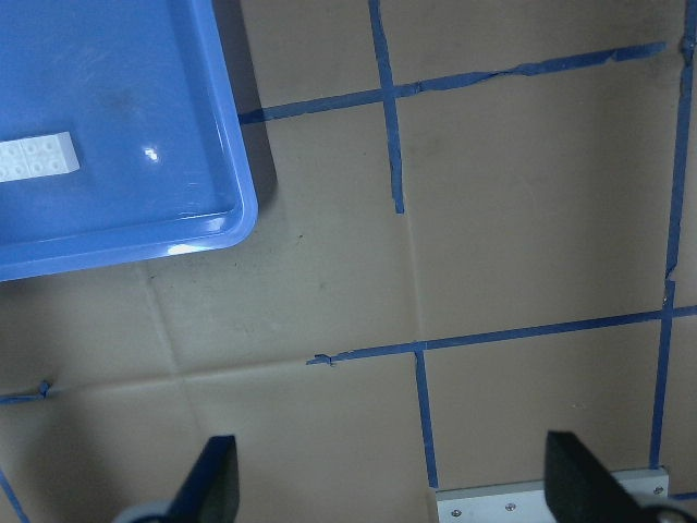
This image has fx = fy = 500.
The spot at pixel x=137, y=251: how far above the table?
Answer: It's 1 in up.
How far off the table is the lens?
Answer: The camera is at 17 in.
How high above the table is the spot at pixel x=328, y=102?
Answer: Its height is 0 in.
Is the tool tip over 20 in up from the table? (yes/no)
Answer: No.
